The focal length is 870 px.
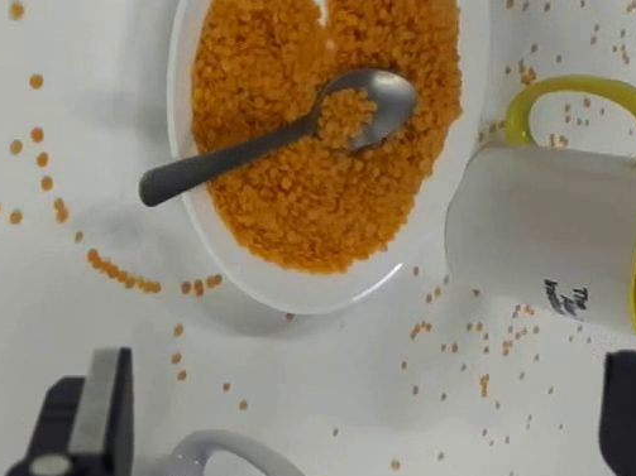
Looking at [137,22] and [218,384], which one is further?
[218,384]

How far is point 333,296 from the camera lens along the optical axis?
37.5 cm

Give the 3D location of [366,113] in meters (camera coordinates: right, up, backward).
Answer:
(0.018, 0.051, -0.362)

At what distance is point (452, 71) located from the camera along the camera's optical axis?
15.16 inches

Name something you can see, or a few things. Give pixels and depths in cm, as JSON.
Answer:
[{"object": "spoon", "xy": [271, 143], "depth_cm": 31.4}]

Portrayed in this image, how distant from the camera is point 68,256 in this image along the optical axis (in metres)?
0.28

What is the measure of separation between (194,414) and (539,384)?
0.969ft

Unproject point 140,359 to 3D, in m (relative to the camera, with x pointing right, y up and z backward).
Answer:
(-0.067, -0.046, -0.318)

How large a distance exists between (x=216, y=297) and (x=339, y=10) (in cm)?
12.2

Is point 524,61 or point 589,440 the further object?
point 589,440

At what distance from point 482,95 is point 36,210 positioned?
22.8cm

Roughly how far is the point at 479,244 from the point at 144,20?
219 millimetres

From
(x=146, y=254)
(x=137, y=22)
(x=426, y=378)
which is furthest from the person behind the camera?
(x=426, y=378)

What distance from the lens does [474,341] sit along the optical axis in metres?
0.50

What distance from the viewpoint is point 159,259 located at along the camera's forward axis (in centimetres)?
31.5

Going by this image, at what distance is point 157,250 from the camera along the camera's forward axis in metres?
0.31

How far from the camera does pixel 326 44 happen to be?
34.8cm

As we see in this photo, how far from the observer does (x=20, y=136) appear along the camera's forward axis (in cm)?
26.2
